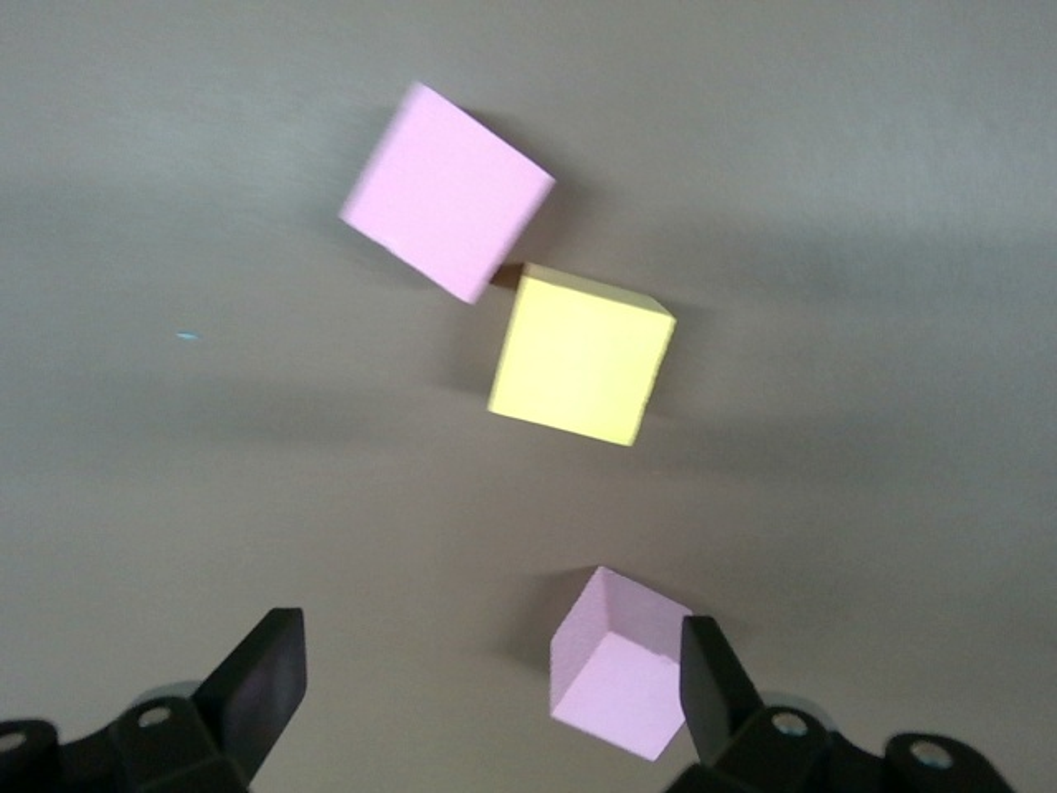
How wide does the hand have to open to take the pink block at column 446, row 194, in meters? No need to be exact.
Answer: 0.06 meters
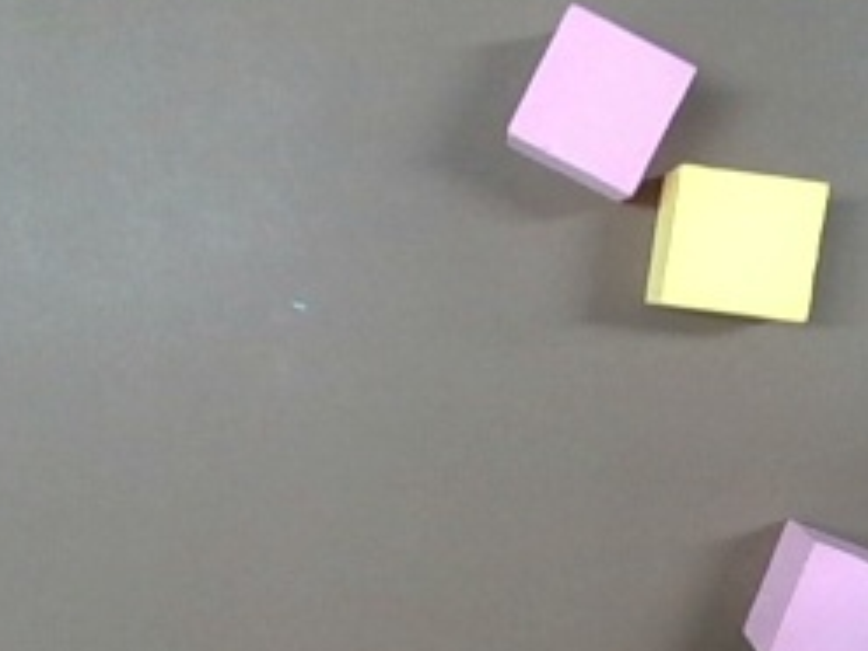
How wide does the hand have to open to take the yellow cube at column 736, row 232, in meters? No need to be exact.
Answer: 0.07 meters
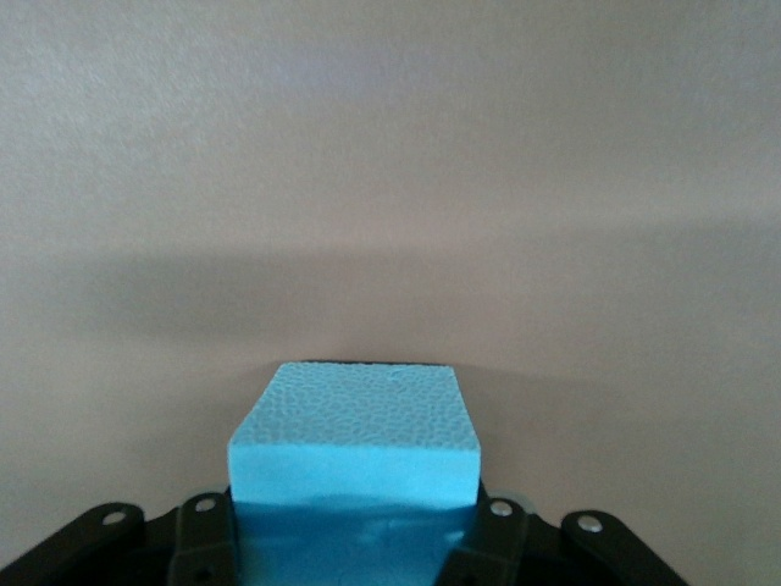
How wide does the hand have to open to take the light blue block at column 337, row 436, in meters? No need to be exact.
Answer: 0.06 meters
